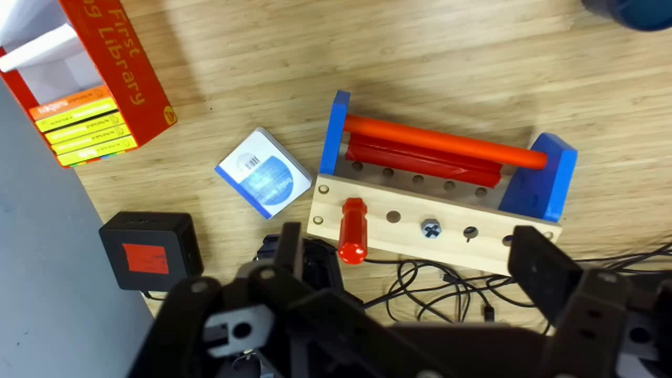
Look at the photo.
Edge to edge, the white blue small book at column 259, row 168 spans 9.8 centimetres.
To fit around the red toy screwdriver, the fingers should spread 2.3 centimetres.
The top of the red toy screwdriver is 19.7 centimetres above the table.
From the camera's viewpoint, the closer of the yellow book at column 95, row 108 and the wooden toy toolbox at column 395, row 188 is the yellow book.
